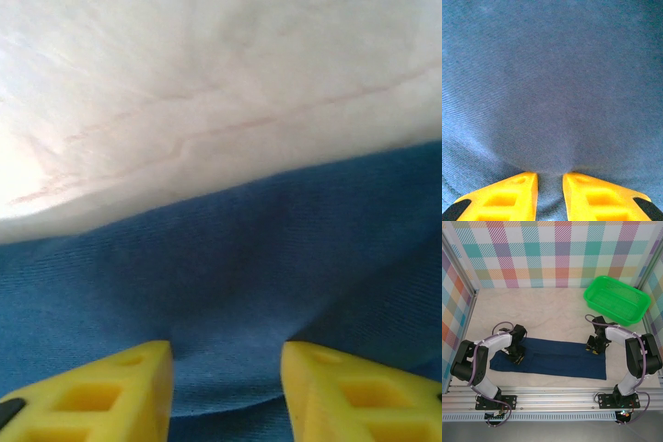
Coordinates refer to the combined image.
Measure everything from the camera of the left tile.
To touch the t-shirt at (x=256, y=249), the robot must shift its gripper 0.2 in to the right, 1.4 in up and 0.1 in back.
